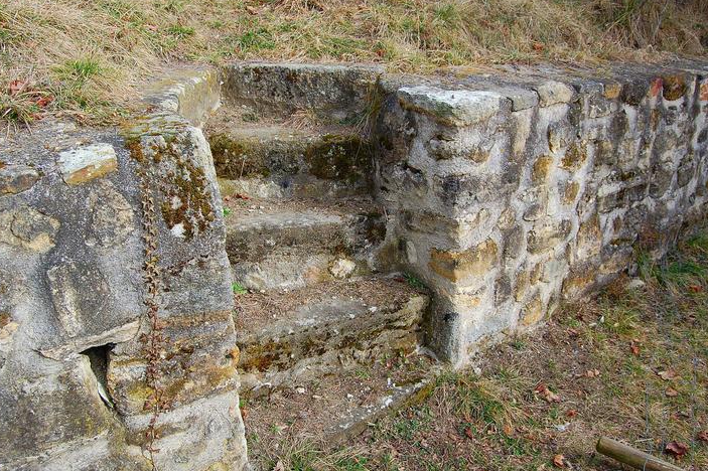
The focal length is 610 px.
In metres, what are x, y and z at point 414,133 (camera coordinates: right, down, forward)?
(0.28, -0.48, 2.84)

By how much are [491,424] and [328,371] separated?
773 millimetres

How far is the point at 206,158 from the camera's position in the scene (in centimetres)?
193

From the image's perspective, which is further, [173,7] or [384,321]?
[173,7]

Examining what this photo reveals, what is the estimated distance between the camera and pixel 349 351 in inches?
109

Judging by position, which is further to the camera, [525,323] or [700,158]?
[700,158]

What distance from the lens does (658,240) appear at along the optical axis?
415 centimetres

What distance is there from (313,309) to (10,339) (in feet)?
4.31

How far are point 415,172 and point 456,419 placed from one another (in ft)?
3.79

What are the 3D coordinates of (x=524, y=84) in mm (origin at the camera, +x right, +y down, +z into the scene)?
(856, -763, 3076)

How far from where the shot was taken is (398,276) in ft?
10.2

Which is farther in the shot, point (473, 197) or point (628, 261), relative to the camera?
point (628, 261)

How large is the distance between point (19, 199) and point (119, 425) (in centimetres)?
83

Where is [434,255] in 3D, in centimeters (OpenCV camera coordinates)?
(39, 9, 292)

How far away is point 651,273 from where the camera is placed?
4036 millimetres

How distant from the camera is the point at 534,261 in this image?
3299mm

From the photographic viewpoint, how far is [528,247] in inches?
127

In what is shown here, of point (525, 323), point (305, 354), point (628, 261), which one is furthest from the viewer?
point (628, 261)

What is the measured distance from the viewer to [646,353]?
3.33 meters

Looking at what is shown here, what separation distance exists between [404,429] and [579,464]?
0.75 meters

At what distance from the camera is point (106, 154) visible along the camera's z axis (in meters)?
1.73

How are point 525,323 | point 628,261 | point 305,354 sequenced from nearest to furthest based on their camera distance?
point 305,354
point 525,323
point 628,261

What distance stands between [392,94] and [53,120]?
1595 mm
